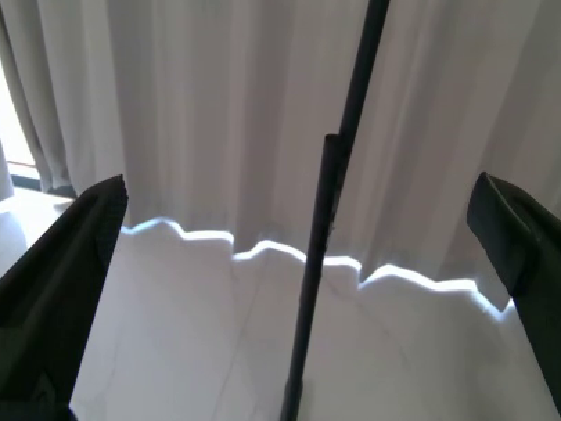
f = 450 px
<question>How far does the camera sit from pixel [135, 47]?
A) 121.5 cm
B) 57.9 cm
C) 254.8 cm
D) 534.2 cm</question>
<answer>A)</answer>
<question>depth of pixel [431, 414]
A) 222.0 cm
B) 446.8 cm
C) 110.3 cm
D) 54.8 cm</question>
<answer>C)</answer>
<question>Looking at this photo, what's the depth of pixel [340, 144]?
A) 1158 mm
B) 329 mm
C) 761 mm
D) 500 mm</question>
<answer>D)</answer>
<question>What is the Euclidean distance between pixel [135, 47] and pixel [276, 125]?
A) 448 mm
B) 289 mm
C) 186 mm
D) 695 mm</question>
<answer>A)</answer>
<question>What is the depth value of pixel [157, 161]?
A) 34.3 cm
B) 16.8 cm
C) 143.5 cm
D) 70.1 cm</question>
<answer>C)</answer>
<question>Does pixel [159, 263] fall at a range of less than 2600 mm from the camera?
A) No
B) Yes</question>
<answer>B)</answer>
